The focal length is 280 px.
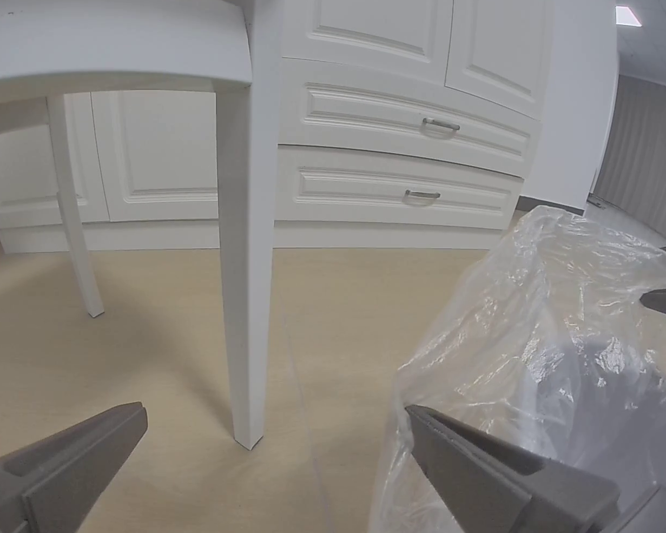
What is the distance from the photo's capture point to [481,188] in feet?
2.609

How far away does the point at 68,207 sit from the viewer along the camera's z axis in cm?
28.5

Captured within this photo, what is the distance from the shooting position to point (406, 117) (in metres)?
0.617

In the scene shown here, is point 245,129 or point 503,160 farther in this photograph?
point 503,160

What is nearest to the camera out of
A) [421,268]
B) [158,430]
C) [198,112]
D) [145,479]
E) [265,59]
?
[265,59]

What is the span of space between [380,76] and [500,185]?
0.509 metres

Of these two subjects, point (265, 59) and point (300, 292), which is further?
point (300, 292)

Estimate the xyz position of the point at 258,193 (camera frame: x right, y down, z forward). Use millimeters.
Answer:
(-39, -39, 144)

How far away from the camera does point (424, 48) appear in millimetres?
553

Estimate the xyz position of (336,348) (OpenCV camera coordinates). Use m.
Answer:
(0.009, 0.132, 0.451)

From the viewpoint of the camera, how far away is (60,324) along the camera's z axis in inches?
13.46

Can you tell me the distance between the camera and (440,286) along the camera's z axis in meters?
0.681

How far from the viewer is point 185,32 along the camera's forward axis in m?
0.074

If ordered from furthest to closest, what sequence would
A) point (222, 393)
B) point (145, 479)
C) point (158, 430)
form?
point (222, 393)
point (158, 430)
point (145, 479)

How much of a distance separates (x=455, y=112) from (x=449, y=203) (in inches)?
9.79

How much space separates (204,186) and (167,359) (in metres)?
0.391

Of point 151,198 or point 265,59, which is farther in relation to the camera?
point 151,198

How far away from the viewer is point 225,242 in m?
0.157

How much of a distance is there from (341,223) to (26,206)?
82.6 cm

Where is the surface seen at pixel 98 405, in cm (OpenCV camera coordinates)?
(-29.7, 18.6, 25.8)

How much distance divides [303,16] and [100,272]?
2.328ft

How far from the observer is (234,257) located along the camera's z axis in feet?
0.524

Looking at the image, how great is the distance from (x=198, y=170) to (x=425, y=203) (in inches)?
23.22
